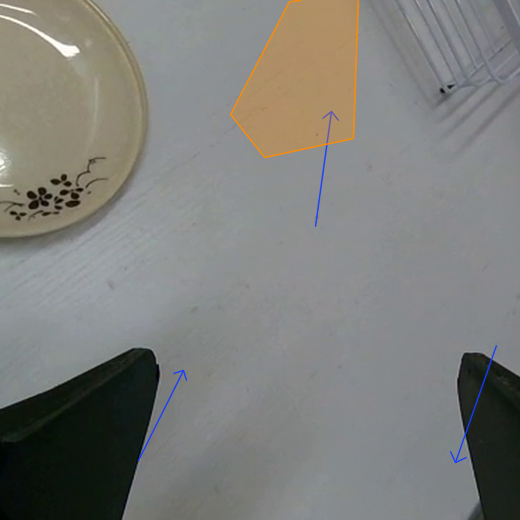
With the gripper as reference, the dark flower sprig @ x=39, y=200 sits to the left.
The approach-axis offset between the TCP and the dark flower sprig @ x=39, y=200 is 6.2 in.
